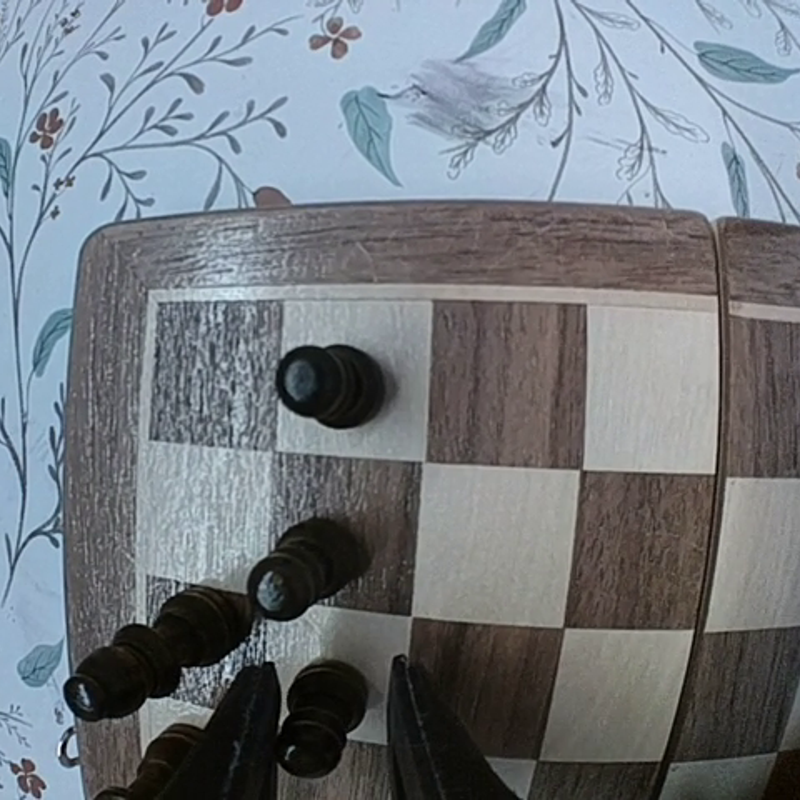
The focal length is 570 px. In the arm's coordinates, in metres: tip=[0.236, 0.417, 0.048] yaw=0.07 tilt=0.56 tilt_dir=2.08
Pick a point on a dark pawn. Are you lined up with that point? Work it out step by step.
Dark pawn: at (330, 382)
Going straight down, the gripper lands at: (341, 669)
Gap right in the image ≈ 0.005 m
Gap up in the image ≈ 0.053 m
Image right, in the arm's axes = (cos(yaw), sin(yaw)) = (cos(0.07), sin(0.07)) = (0.998, 0.070)
Image up, in the arm's axes = (-sin(yaw), cos(yaw)) = (-0.070, 0.998)
Move = gap right · image right + gap up · image up = 0.005 · (0.998, 0.070) + 0.053 · (-0.070, 0.998) = (0.001, 0.053) m
New position = tip + move = (0.236, 0.417) + (0.001, 0.053) = (0.237, 0.470) m
Distance to move = √(0.001² + 0.053²) = 0.053 m
Lined up (within 0.02 m)? 0.053 ≥ 0.02, so no
